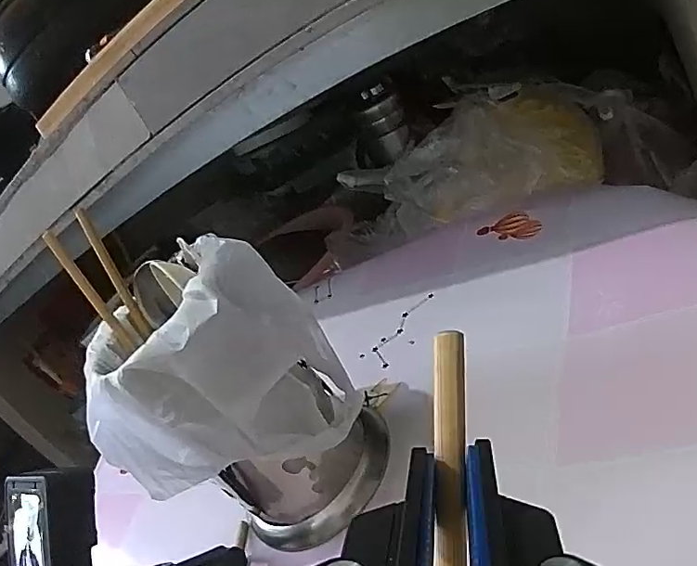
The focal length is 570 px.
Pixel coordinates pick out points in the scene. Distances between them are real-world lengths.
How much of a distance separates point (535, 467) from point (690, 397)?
3.55 inches

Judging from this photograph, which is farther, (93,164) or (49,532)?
(93,164)

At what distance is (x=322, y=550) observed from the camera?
32.4cm

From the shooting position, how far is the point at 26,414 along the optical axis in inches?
43.24

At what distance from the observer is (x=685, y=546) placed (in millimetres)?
194

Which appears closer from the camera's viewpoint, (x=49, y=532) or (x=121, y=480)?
(x=49, y=532)

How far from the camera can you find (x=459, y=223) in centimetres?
51.3

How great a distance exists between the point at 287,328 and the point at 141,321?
0.104m

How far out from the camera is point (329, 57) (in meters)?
0.383

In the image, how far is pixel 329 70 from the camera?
0.395 metres

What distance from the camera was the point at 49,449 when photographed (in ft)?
3.757

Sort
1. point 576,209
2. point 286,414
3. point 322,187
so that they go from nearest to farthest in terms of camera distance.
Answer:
1. point 286,414
2. point 576,209
3. point 322,187

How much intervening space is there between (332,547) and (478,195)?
1.076 feet

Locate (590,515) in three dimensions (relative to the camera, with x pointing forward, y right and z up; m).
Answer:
(0.236, 0.112, -0.110)

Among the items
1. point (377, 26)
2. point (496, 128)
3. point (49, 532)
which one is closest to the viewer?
point (49, 532)

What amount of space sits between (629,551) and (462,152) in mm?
379

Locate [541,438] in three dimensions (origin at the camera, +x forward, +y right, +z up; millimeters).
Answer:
(291, 104, -85)

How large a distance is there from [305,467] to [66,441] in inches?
41.89

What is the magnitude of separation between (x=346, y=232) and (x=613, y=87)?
1.194ft

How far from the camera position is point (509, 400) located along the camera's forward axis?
12.88 inches

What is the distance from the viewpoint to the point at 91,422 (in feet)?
0.982

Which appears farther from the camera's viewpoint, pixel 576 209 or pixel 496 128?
pixel 496 128

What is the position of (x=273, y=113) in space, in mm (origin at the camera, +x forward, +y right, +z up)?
(436, -62, 133)
